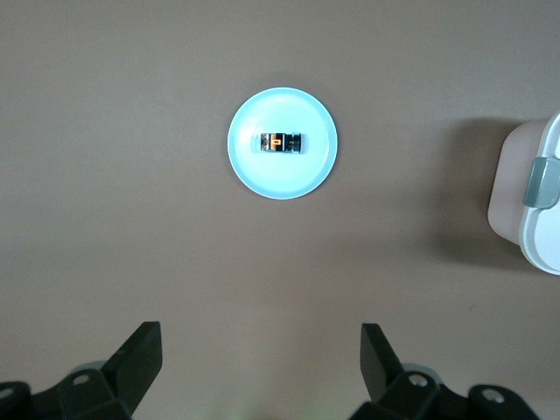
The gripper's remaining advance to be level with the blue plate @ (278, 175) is 44 centimeters.
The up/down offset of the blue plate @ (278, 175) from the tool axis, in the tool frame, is 9 centimeters up.
